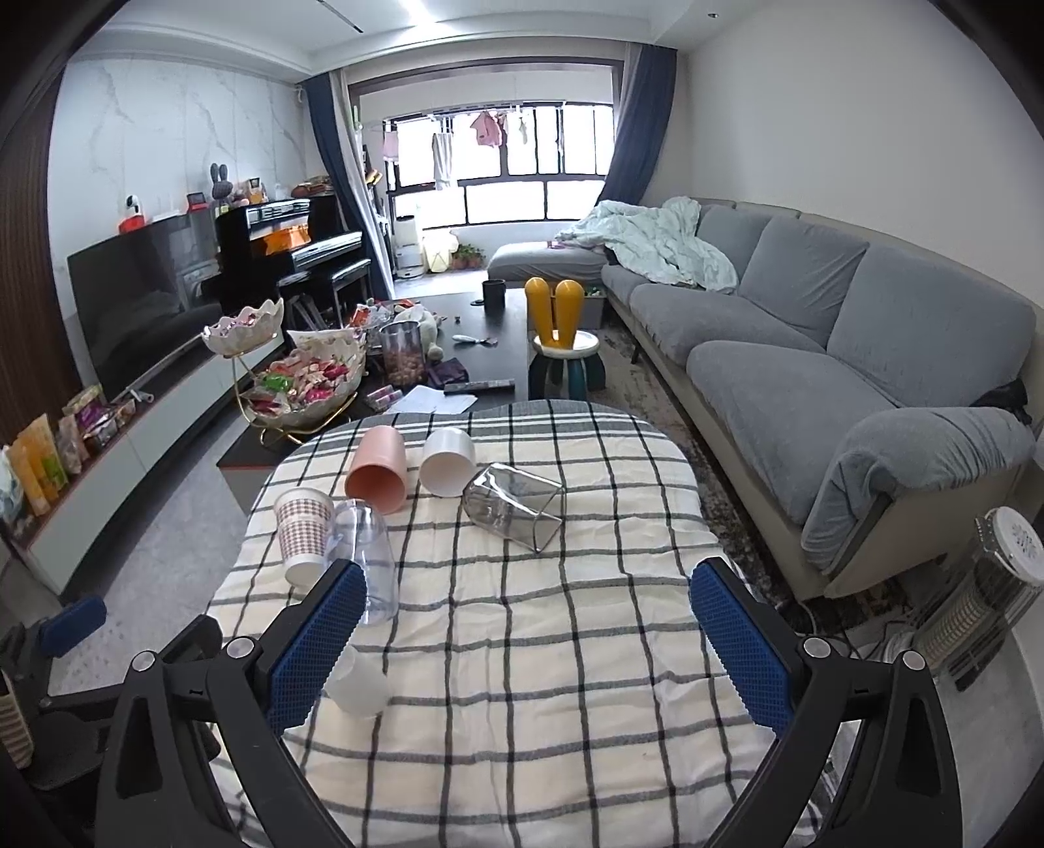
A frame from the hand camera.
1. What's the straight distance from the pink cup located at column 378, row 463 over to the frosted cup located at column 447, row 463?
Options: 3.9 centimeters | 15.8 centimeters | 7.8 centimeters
7.8 centimeters
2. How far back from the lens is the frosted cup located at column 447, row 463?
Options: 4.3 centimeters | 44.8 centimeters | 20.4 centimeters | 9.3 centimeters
44.8 centimeters
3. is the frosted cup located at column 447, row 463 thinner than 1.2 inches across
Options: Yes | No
No
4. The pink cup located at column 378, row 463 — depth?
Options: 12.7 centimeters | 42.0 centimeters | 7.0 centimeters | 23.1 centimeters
42.0 centimeters
